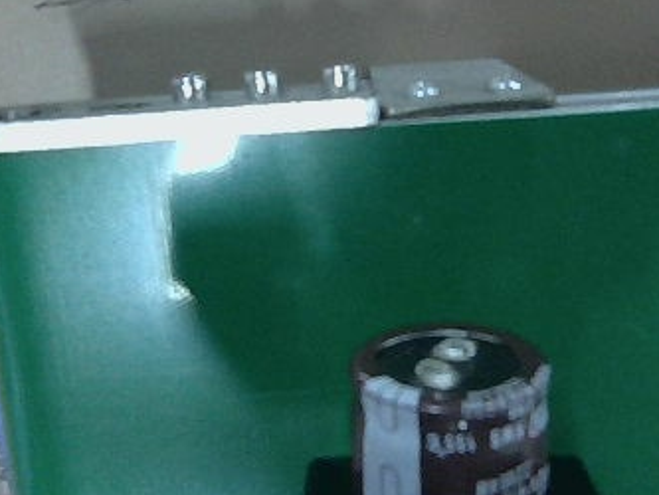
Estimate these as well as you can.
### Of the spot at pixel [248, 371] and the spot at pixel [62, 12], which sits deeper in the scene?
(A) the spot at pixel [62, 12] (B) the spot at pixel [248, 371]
A

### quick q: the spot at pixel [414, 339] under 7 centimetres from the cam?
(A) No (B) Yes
A

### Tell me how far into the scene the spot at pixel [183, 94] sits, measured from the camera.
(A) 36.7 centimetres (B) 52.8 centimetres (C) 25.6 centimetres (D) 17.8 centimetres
D

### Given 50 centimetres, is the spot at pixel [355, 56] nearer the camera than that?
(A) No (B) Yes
B

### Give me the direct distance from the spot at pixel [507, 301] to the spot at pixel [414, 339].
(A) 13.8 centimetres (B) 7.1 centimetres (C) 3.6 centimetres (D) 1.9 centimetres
C

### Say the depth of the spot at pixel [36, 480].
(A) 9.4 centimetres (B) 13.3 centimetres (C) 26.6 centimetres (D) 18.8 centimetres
D

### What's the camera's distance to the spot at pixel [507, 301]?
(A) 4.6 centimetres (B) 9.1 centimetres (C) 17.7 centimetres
C

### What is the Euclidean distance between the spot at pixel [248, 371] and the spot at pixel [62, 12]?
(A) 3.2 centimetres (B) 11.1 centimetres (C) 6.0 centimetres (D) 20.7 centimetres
B

